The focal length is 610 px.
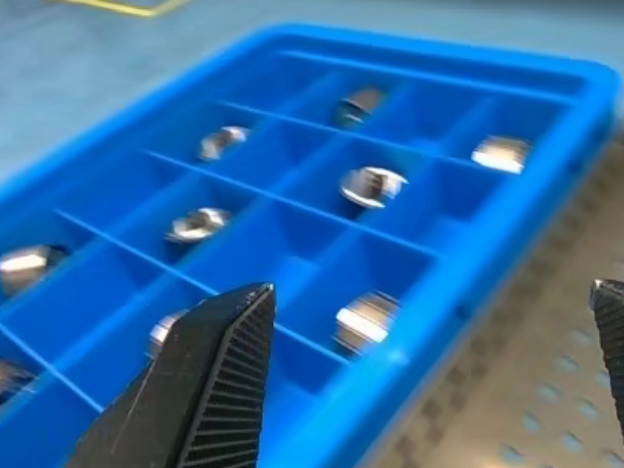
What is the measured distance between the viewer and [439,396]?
8.26 inches

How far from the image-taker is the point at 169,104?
0.353m

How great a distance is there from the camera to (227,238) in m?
0.276

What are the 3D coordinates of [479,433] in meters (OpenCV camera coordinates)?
(0.061, 0.073, 0.218)

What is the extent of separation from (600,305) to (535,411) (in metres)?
0.138

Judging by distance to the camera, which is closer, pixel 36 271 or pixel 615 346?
pixel 615 346

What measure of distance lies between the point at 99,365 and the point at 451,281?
0.140m

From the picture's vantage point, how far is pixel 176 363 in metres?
0.074

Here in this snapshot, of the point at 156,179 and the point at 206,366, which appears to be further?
the point at 156,179

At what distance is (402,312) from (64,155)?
206mm

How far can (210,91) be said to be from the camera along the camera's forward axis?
0.372 meters

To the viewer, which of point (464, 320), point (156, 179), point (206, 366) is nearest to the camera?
point (206, 366)

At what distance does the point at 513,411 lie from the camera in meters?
0.221

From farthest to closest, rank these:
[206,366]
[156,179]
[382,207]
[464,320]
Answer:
[156,179] > [382,207] > [464,320] > [206,366]

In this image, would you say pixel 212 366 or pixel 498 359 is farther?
pixel 498 359

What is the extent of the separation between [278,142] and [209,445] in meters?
0.293

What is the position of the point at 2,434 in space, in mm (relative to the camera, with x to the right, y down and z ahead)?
(-108, 70, 223)

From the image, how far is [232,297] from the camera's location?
0.308 ft

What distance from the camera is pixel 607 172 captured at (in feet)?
0.951

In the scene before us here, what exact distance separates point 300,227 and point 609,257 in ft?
0.472

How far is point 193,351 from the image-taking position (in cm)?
7.6

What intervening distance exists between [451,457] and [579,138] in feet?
0.483

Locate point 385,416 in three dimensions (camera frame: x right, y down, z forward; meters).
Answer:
(0.023, 0.056, 0.186)
